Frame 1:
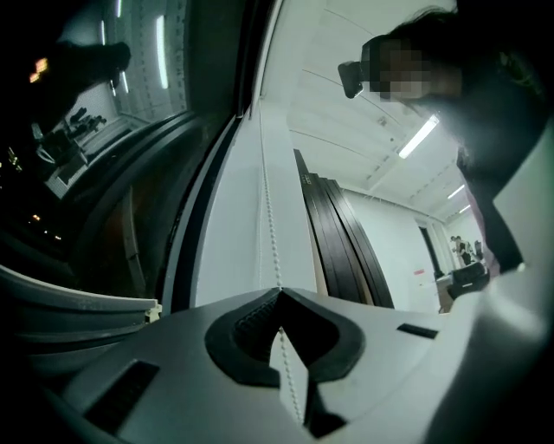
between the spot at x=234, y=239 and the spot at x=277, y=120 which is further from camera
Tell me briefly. I think the spot at x=277, y=120.
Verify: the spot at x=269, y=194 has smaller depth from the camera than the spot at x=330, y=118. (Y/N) Y
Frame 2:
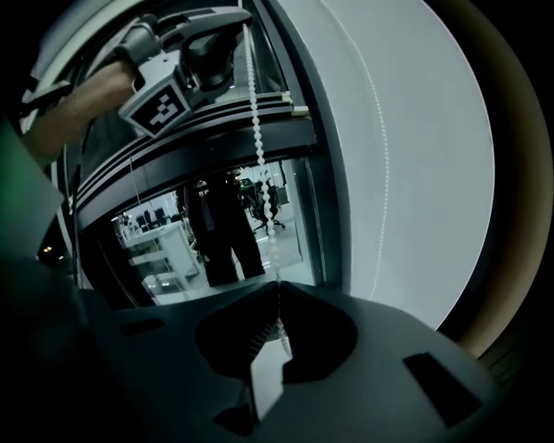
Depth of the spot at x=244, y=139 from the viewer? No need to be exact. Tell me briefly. It's roughly 24 cm from the lens.
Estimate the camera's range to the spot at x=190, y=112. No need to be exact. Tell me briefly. I'd estimate 19 cm.
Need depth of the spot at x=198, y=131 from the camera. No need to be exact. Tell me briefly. Roughly 21 cm.
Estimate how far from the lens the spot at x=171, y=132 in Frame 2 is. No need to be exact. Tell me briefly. The camera is 20 cm from the spot at x=171, y=132 in Frame 2.
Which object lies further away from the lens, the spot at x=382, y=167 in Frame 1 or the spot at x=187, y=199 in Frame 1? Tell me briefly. The spot at x=382, y=167 in Frame 1 lies farther out.
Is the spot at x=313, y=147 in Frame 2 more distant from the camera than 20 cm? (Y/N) Y
